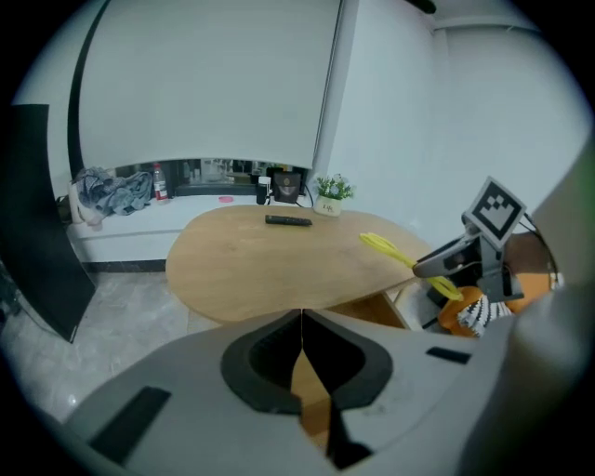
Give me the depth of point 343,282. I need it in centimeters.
26.6
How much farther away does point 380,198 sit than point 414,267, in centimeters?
78.6
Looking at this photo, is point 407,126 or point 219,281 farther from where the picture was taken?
point 407,126
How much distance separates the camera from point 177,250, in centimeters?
25.3
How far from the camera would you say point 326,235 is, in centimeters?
42.9
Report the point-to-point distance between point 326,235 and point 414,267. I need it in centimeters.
26.4
